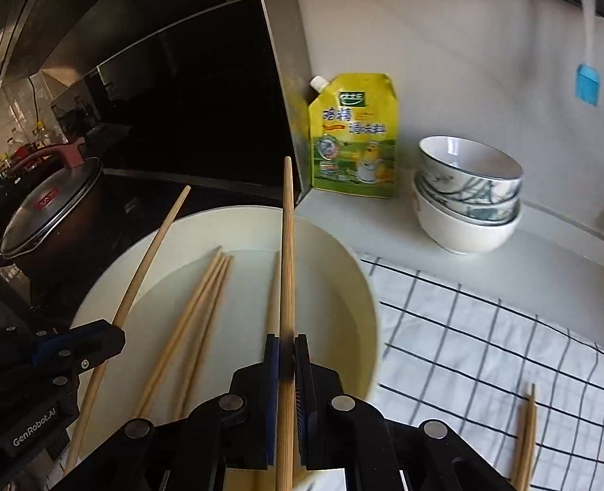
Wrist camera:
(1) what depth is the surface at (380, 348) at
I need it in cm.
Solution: Roughly 17.6 cm from the viewpoint.
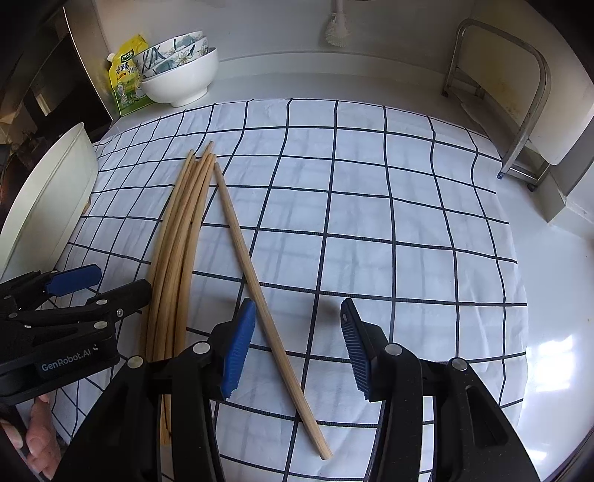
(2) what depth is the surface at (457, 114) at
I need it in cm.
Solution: Roughly 23.6 cm from the viewpoint.
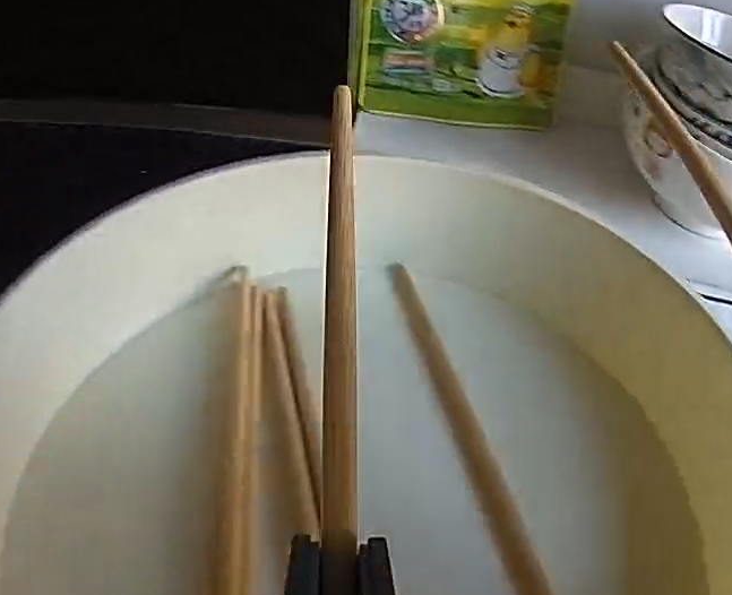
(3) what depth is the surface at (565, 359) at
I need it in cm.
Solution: Roughly 28.6 cm from the viewpoint.
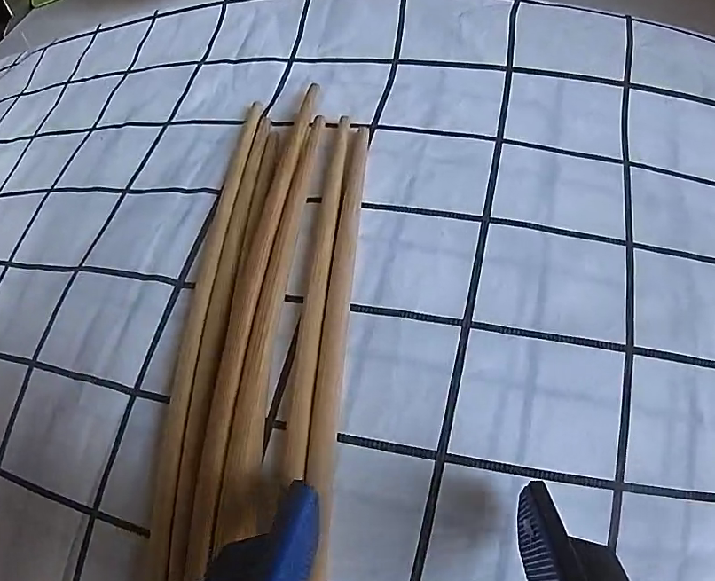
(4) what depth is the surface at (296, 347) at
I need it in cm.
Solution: Roughly 15.2 cm from the viewpoint.
